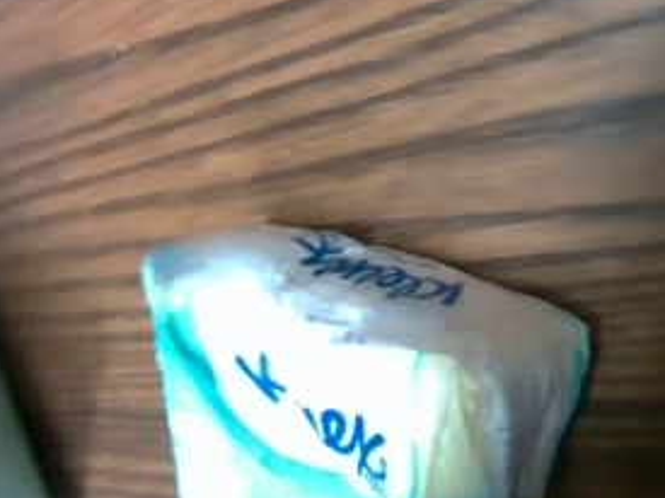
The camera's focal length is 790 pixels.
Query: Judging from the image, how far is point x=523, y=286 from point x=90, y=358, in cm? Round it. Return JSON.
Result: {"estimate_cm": 9}
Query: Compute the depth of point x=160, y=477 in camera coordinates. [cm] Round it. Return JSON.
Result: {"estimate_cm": 15}
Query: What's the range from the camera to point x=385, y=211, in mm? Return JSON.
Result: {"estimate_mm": 103}
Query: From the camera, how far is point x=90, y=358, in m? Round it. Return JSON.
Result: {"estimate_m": 0.15}
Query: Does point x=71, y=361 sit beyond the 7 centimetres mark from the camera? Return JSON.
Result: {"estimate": true}
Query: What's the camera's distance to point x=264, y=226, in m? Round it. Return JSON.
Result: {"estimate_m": 0.12}
